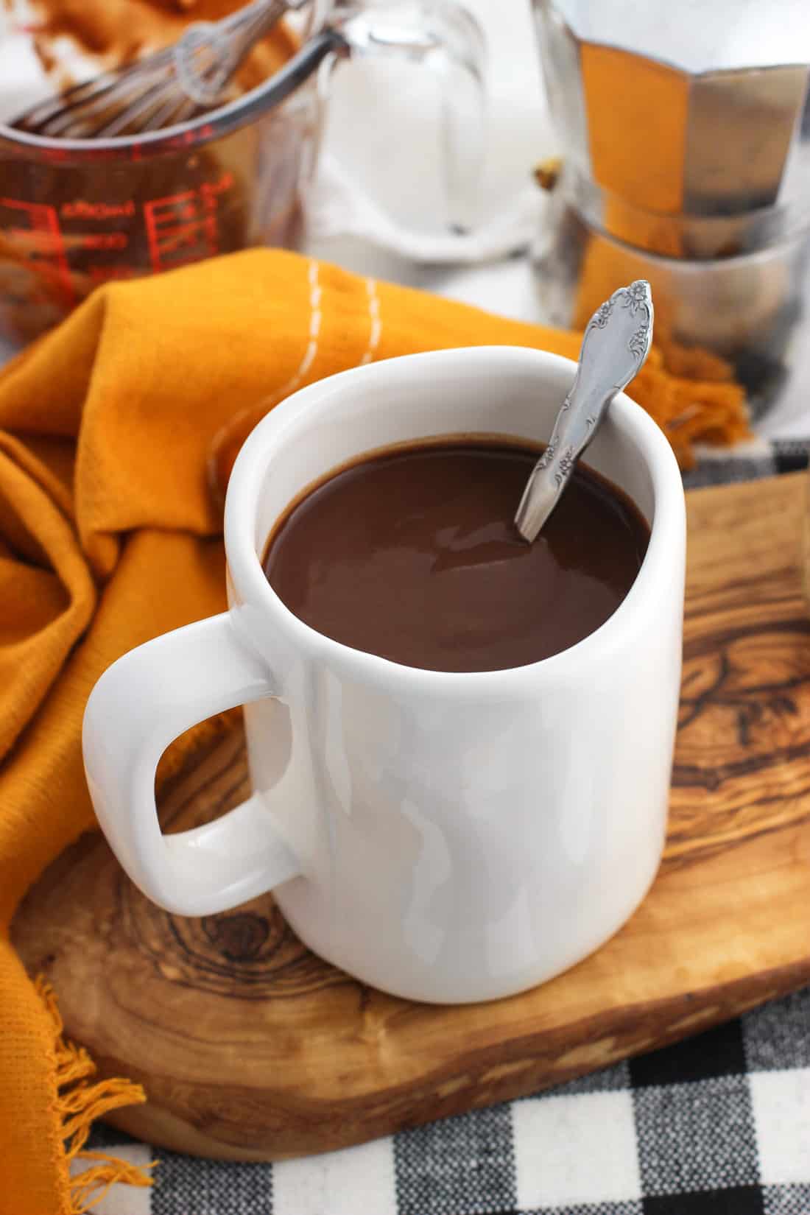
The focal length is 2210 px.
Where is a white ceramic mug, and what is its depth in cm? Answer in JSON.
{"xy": [409, 749], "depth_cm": 39.9}
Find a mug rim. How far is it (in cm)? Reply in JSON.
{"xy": [428, 677], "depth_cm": 38.9}
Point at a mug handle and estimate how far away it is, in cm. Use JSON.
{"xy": [134, 758], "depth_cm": 40.3}
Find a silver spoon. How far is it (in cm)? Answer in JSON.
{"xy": [590, 398], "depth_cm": 42.9}
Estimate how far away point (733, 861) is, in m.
0.49
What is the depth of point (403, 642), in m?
0.42
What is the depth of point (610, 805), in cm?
42.7
